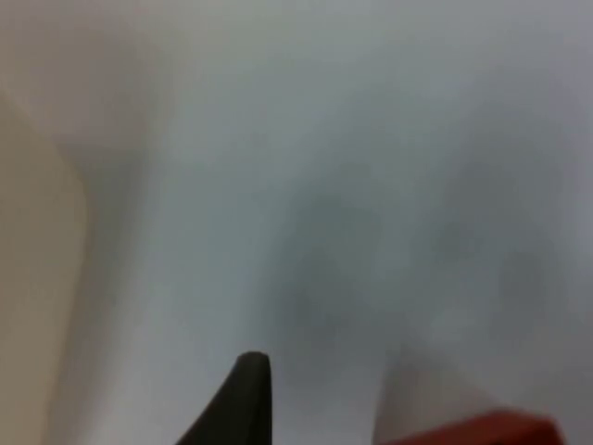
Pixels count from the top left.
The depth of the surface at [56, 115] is 0.247 meters.
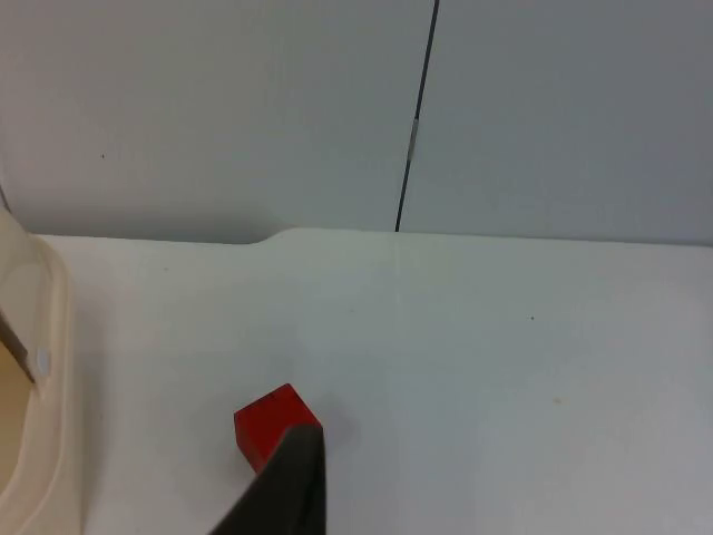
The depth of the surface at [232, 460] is 0.542 meters.
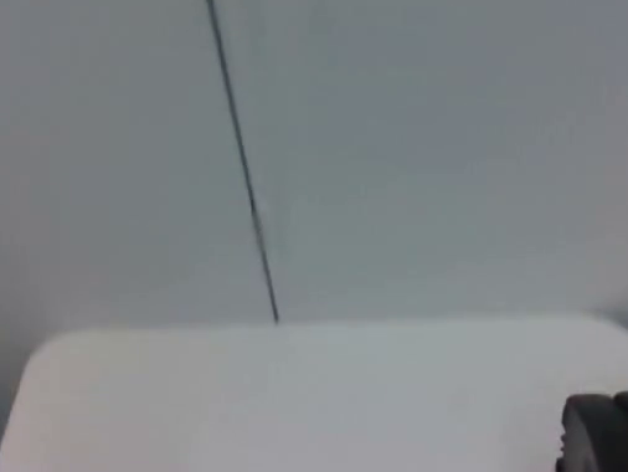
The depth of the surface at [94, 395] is 0.621 meters.
